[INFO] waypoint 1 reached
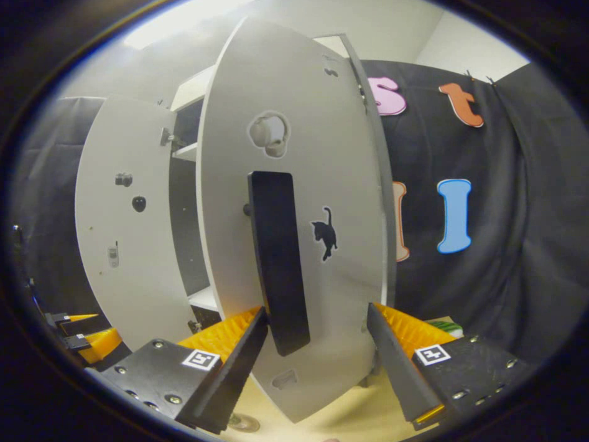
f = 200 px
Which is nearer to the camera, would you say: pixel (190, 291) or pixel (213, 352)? Pixel (213, 352)
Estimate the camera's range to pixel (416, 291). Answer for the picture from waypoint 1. Around 0.526 metres
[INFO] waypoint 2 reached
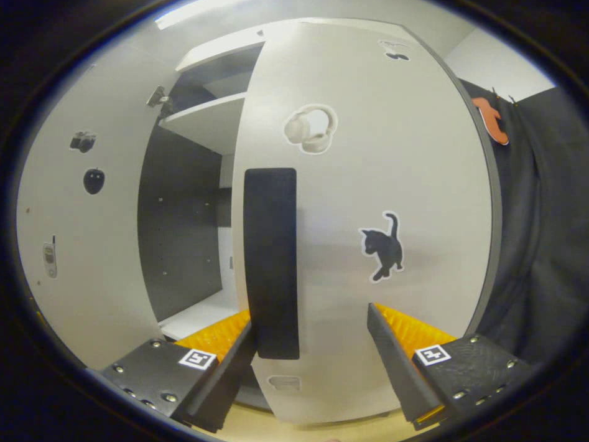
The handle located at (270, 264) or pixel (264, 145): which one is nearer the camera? The handle located at (270, 264)
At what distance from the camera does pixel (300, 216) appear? Around 0.146 metres
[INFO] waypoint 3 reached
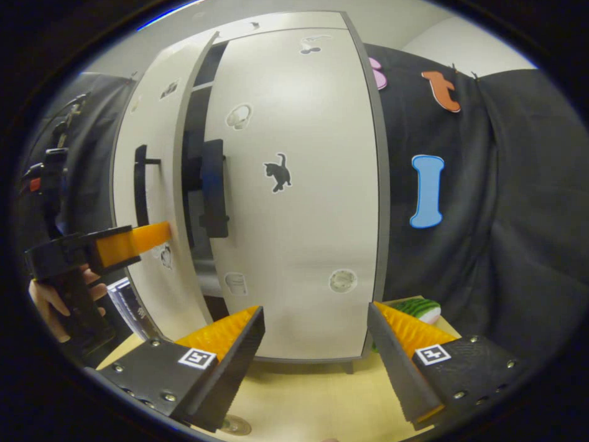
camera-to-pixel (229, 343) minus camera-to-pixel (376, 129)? Around -0.135 metres
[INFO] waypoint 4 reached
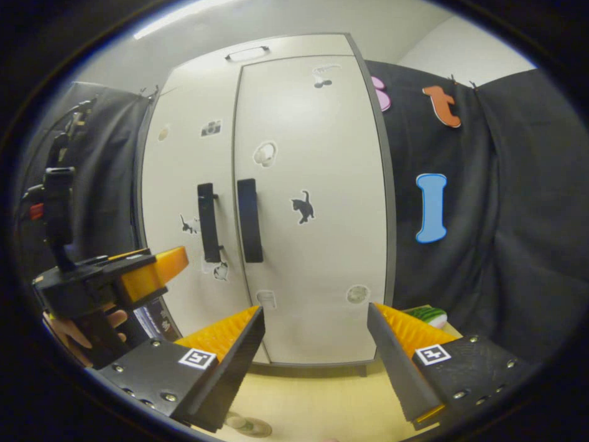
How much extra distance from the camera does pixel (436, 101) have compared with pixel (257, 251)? Around 0.211 metres
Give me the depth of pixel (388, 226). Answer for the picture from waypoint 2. Around 0.135 metres
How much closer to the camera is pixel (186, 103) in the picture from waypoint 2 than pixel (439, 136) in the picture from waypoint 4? 0.232 metres
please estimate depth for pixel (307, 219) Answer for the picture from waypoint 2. Around 0.145 metres
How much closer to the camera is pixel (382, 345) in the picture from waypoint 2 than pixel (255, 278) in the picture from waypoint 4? 0.241 metres
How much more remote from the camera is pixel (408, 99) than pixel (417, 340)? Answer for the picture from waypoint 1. Around 0.407 metres
